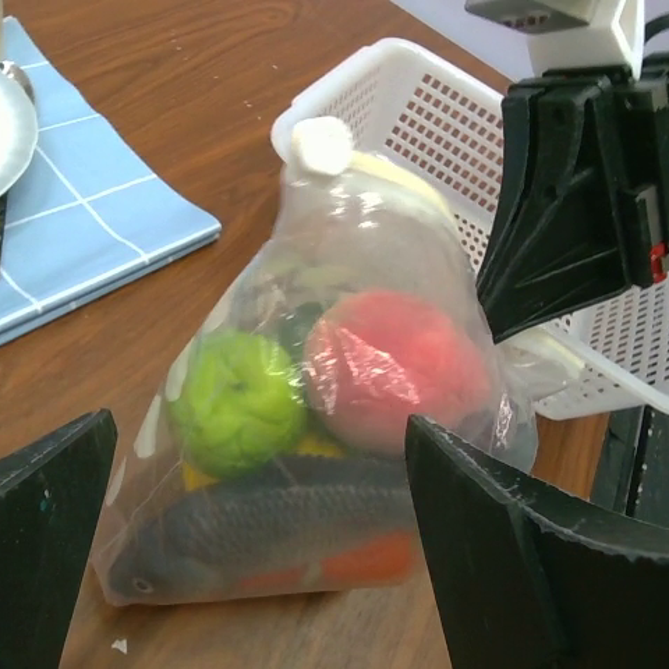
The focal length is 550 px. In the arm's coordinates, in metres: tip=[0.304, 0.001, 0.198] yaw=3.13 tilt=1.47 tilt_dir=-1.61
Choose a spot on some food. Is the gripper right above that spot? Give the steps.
Food: pixel (386, 356)
Where the gripper would land: (211, 518)
Offset right in the image: about 0.048 m
Offset up in the image: about 0.040 m
Image right, in the arm's axes = (cos(yaw), sin(yaw)) = (cos(3.13), sin(3.13)) = (-1.000, 0.012)
Image up, in the arm's axes = (-sin(yaw), cos(yaw)) = (-0.012, -1.000)
Move = offset right * image right + offset up * image up = 0.048 * (-1.000, 0.012) + 0.040 * (-0.012, -1.000) = (-0.048, -0.039) m
Target = tip + move = (0.304, 0.001) + (-0.048, -0.039) = (0.256, -0.038) m
Length of the move = sqrt((-0.048)^2 + (-0.039)^2) = 0.062 m
Lined up (within 0.02 m)? 0.062 >= 0.02, so no
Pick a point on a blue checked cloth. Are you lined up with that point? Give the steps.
Blue checked cloth: pixel (95, 222)
Where the gripper would land: (211, 518)
Offset right in the image: about -0.092 m
Offset up in the image: about 0.245 m
Image right, in the arm's axes = (cos(yaw), sin(yaw)) = (cos(3.13), sin(3.13)) = (-1.000, 0.012)
Image up, in the arm's axes = (-sin(yaw), cos(yaw)) = (-0.012, -1.000)
Move = offset right * image right + offset up * image up = -0.092 * (-1.000, 0.012) + 0.245 * (-0.012, -1.000) = (0.089, -0.246) m
Target = tip + move = (0.304, 0.001) + (0.089, -0.246) = (0.393, -0.245) m
Length of the move = sqrt(0.089^2 + (-0.246)^2) = 0.262 m
Lined up (within 0.02 m)? 0.262 >= 0.02, so no
